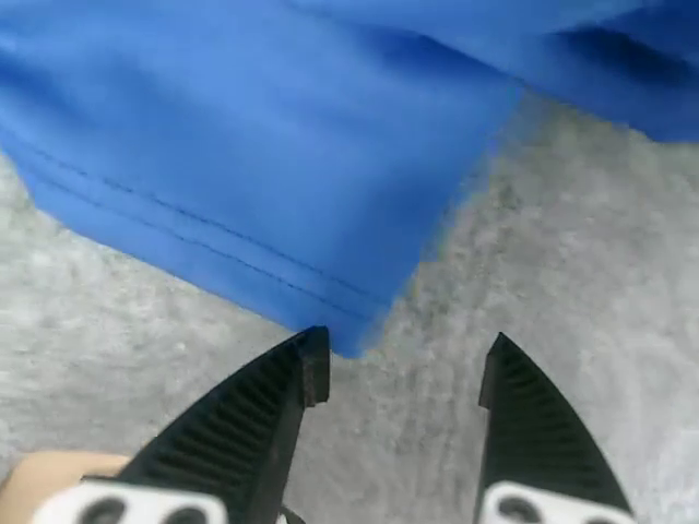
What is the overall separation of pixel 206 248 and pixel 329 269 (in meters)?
0.03

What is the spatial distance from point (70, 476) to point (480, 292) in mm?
142

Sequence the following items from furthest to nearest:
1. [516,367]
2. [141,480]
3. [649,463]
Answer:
[649,463], [516,367], [141,480]

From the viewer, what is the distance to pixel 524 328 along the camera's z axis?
13.8 cm

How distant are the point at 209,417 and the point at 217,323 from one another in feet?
0.15

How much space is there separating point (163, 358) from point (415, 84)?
0.333 ft

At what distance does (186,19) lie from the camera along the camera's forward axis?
109 mm

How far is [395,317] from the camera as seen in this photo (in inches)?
5.45

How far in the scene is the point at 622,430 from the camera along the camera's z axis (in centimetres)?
15.1

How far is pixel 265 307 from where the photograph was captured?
5.30 inches

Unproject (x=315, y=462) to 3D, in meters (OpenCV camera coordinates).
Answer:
(-0.014, 0.063, 0.155)

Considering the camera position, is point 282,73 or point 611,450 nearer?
point 282,73

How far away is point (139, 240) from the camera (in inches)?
4.98

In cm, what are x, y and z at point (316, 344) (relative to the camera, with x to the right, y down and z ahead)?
(-1.1, 2.0, 12.3)

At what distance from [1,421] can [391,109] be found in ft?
0.48

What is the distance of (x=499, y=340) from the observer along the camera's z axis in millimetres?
122

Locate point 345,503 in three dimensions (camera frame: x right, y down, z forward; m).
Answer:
(-0.005, 0.079, 0.161)

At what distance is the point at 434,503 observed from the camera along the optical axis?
0.531 ft

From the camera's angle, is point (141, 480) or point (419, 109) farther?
point (419, 109)

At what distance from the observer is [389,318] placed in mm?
138

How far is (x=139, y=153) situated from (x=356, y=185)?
5.3cm

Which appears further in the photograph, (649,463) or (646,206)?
(649,463)

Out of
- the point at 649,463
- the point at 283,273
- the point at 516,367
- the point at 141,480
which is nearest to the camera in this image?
the point at 141,480
